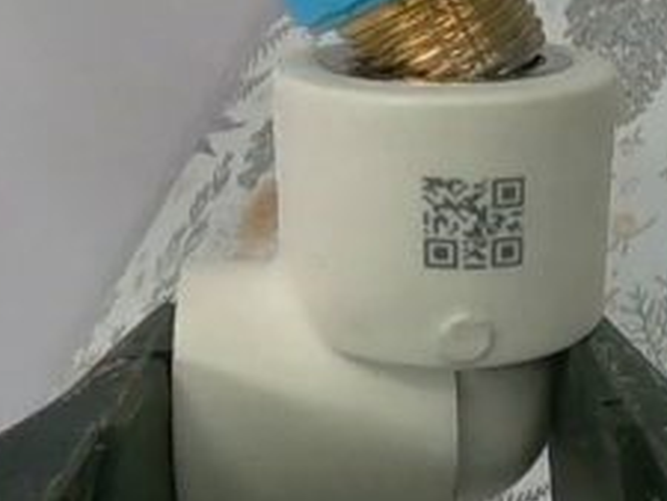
Hooking the QR code and towing it rightward across the picture would take it which way, away from the centre or toward the centre?
(A) away from the centre
(B) toward the centre
(A)

If the image were flipped left-to-right, on which side of the QR code would the white elbow fitting be, left or right?
(A) left
(B) right
(B)

